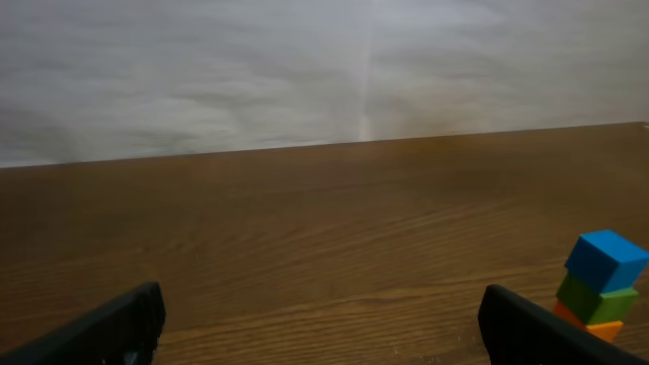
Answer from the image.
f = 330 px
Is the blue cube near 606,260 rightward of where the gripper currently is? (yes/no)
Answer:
Yes
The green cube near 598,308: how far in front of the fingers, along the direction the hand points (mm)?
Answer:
96 millimeters
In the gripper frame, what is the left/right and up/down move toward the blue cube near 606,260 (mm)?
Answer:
Right: 175 millimeters, down: 60 millimeters
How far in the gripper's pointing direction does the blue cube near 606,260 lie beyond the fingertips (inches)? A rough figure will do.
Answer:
4 inches
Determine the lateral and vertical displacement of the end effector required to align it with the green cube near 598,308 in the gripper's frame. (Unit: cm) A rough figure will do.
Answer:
Right: 18 centimeters, down: 9 centimeters
